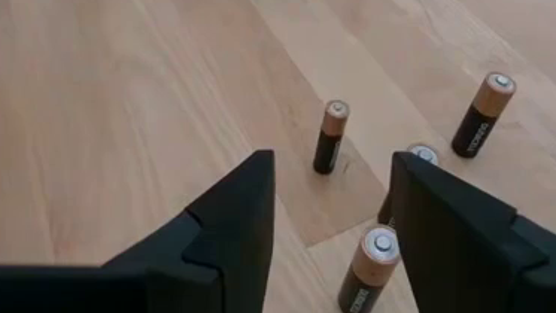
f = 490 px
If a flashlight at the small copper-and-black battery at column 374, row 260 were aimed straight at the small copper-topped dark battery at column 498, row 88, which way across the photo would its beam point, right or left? Right
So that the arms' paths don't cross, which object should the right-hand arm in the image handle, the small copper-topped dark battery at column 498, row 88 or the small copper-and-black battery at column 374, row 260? The small copper-topped dark battery
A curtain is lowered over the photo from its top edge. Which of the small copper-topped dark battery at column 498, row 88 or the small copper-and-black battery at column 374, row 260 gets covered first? The small copper-topped dark battery
